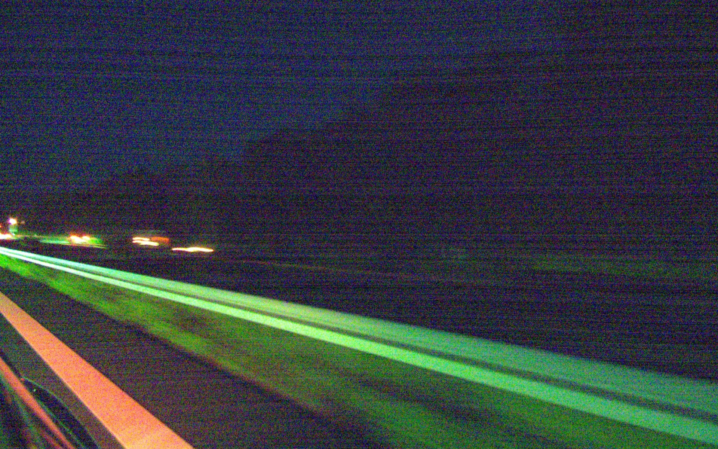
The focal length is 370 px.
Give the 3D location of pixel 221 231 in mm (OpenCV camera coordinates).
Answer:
(-17871, 1098, 50547)

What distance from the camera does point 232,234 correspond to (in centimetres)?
4813

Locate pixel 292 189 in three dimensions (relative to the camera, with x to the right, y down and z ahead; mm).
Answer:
(-6729, -3636, 41139)

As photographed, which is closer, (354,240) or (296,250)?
(354,240)

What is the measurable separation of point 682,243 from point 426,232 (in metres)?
15.4

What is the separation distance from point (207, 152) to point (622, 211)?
173ft

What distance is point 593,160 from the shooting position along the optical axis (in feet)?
71.1

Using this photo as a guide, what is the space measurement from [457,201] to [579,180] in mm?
8058

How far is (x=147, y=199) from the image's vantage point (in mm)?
69884

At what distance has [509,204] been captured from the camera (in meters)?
25.7

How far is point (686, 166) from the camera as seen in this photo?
19844 mm

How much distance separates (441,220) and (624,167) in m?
11.7

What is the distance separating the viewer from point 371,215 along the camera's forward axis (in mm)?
32951

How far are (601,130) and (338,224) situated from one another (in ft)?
72.0

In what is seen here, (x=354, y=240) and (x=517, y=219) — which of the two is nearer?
(x=517, y=219)

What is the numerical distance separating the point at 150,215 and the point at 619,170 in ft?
226

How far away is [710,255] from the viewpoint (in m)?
17.6

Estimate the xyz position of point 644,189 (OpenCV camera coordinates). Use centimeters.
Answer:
(1613, -180, 2068)

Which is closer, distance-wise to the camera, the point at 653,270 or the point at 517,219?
the point at 653,270

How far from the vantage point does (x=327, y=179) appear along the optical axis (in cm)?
4115

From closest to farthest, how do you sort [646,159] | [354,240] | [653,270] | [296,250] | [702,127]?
1. [653,270]
2. [702,127]
3. [646,159]
4. [354,240]
5. [296,250]

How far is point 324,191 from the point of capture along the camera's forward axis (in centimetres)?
4087

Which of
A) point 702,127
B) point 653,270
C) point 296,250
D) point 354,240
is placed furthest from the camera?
point 296,250
